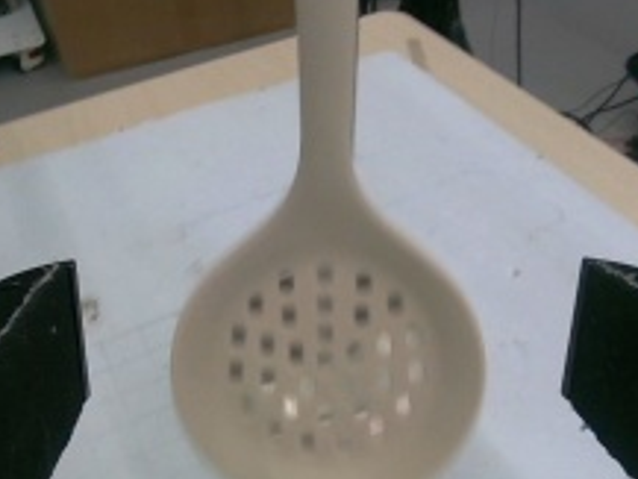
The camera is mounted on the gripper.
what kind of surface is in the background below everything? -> a white tabletop with a light wood edge
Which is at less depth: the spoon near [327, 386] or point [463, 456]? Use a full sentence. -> Of the spoon near [327, 386] and point [463, 456], the camera is closer to the spoon near [327, 386].
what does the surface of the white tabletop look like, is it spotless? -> no, it has some faint scuffs and small dark specks on it.
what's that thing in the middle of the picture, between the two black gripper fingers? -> it's a beige slotted spoon or skimmer.
